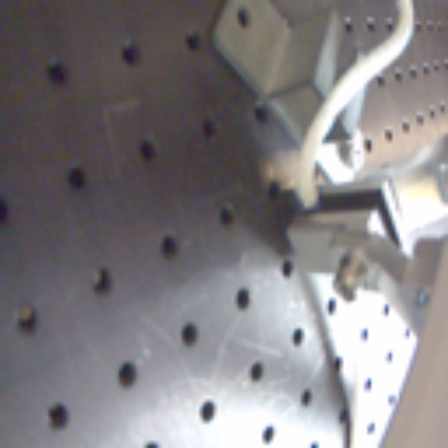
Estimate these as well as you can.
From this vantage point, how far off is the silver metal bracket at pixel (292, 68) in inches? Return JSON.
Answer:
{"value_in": 5}
